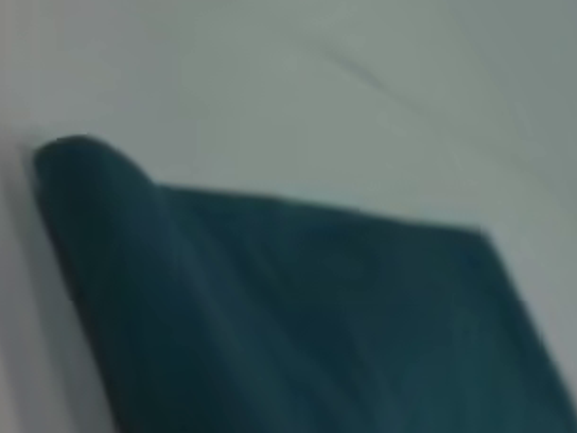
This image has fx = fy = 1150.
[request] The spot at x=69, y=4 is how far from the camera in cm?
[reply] 38.1cm
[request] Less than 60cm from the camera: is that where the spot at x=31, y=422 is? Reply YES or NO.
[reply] YES
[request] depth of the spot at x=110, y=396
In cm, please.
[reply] 30.9cm
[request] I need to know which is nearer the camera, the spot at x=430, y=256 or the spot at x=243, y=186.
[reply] the spot at x=243, y=186
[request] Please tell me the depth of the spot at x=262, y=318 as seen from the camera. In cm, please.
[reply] 36.6cm
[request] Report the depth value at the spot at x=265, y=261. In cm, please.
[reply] 39.1cm
